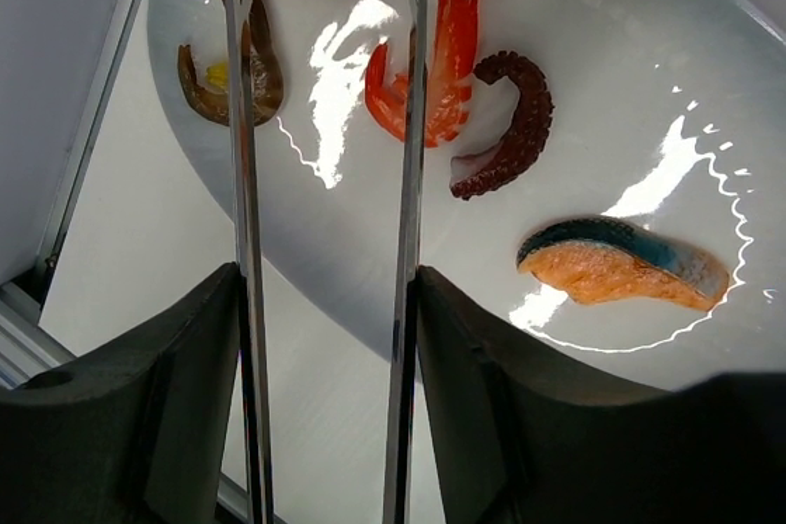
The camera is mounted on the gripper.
* **gripper tip distance to the food at (x=594, y=259):** 131 mm
* **the white oval plate at (x=663, y=66) horizontal offset from tool tip:** Right by 118 mm
* **depth at the white oval plate at (x=663, y=66):** 195 mm
